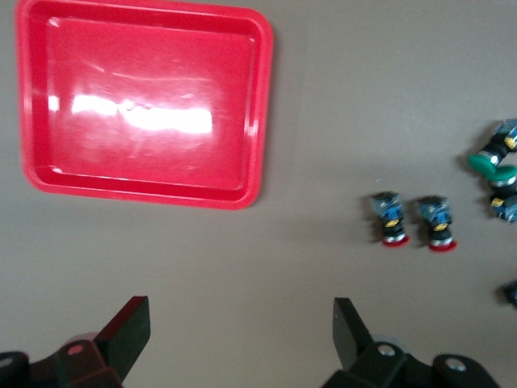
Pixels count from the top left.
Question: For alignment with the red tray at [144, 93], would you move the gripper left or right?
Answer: left

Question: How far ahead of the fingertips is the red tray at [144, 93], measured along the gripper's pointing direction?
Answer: 295 millimeters

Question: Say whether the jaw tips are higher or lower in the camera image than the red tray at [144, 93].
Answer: lower

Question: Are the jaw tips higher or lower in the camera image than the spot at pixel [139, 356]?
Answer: higher

